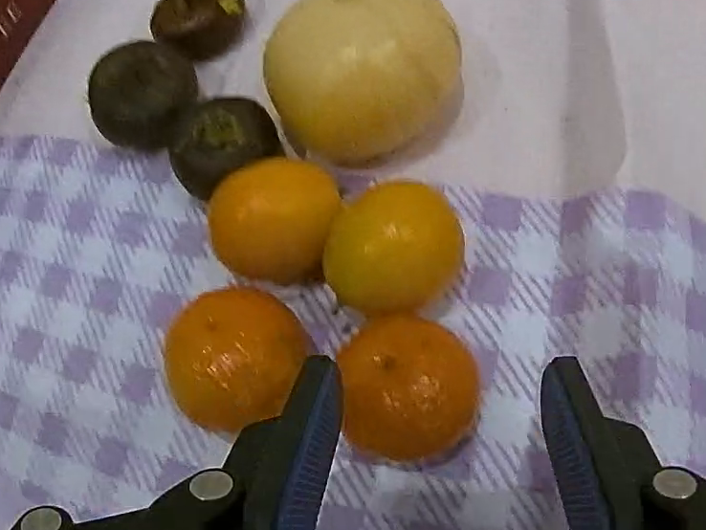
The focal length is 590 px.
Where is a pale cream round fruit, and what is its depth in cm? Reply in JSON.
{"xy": [363, 66], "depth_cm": 16.3}
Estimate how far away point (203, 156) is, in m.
0.174
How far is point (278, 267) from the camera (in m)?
0.159
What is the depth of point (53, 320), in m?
0.172
